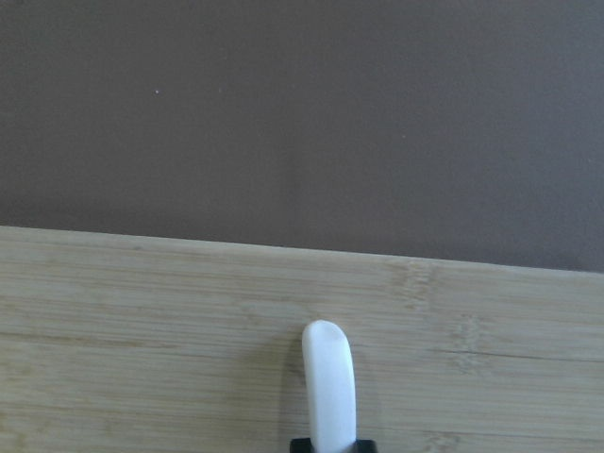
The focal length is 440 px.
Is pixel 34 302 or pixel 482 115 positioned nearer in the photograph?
pixel 34 302

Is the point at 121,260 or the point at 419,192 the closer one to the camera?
the point at 121,260

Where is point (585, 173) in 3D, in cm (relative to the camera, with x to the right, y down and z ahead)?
(12.1, -2.4, 18.7)

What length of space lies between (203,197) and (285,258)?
0.043 m

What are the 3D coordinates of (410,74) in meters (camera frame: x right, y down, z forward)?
(0.045, -0.065, 0.184)

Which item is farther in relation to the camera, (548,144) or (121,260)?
(548,144)

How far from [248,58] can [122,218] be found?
0.083 m

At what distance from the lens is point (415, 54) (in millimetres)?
185

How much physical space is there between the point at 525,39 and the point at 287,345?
0.162 metres

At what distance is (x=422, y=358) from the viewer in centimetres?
16.9

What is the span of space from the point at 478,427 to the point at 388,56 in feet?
0.504

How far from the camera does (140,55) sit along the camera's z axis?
179 mm

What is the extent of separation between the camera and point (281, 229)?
18.0 cm

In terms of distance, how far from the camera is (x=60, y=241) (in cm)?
16.2

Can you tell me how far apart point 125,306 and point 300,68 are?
117mm

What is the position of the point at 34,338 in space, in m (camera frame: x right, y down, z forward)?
(-0.098, 0.040, 0.160)

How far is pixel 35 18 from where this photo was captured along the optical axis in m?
0.178

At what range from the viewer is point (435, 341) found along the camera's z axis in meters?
0.169

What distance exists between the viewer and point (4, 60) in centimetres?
17.7

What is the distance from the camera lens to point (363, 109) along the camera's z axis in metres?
0.183

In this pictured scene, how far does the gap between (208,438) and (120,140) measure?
0.121 metres
